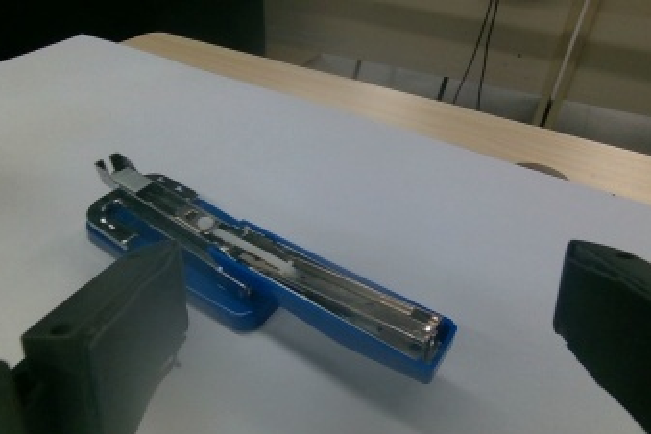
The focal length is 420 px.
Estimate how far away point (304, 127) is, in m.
0.333
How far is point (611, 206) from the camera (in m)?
0.255
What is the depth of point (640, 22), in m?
1.060
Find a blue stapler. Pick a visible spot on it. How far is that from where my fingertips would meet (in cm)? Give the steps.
Where the fingertips would meet: at (364, 254), depth ~ 11.2 cm
Blue stapler: at (252, 273), depth ~ 18.3 cm
Forward = object depth - fingertip depth = 18.3 - 11.2 = 7.1 cm
Right of the fingertips ~ -4.4 cm
Down from the fingertips ~ 1.3 cm
Straight-line distance = sqrt(forward**2 + right**2 + down**2) = sqrt(7.1**2 + (-4.4)**2 + 1.3**2) = 8.5 cm
